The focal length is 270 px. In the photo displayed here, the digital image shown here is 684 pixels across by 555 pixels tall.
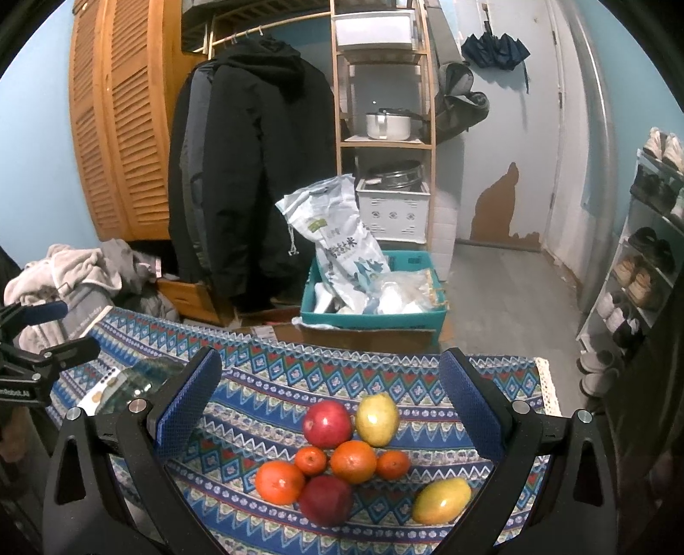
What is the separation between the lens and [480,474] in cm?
27.0

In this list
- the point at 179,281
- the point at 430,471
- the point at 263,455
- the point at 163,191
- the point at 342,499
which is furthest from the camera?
the point at 179,281

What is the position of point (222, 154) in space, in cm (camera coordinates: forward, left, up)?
(57.0, 29.8, 31.1)

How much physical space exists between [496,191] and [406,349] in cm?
129.8

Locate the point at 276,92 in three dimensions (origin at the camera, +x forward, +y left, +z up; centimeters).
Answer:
(60.7, 18.1, 52.9)

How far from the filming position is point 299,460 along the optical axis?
29.3 cm

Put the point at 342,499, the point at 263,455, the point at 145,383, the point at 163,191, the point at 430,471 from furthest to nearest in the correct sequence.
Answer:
the point at 163,191, the point at 145,383, the point at 263,455, the point at 430,471, the point at 342,499

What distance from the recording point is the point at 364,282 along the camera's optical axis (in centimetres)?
66.7

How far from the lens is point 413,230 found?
2.618ft

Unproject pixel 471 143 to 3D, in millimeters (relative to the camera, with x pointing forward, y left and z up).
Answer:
(1262, -759, 770)

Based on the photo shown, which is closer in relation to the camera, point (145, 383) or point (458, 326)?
point (145, 383)

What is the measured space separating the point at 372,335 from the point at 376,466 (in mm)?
358

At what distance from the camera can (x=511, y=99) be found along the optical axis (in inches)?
40.71

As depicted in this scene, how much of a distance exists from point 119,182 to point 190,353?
82.6cm

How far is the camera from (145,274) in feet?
2.913

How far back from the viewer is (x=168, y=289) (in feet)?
3.277

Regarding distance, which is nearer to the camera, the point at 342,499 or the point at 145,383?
the point at 342,499

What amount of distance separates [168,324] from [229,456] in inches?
15.04

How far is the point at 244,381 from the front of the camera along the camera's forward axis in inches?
16.50

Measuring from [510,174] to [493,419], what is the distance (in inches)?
67.67

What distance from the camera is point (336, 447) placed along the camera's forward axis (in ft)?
1.032

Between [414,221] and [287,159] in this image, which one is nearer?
[287,159]

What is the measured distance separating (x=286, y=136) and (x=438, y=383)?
2.204 ft
